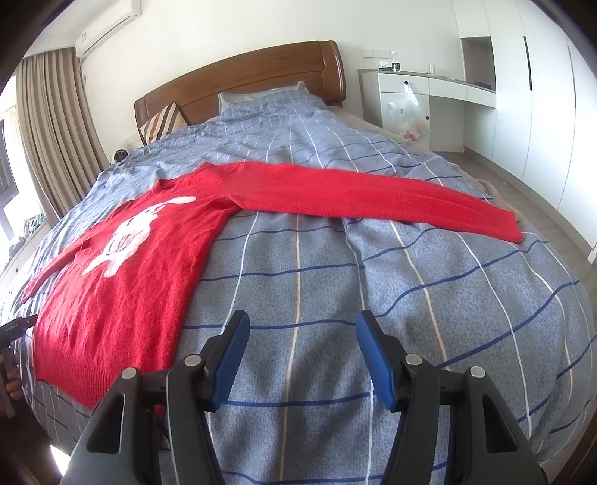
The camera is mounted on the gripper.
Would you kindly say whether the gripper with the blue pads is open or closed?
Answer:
The gripper is open, with a wide gap between its two fingers.
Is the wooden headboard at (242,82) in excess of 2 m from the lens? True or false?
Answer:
False
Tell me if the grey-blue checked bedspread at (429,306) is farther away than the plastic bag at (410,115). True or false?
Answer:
False
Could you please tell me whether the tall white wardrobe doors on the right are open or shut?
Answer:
They are shut.
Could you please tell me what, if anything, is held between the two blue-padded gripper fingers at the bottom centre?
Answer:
Nothing is held between them.
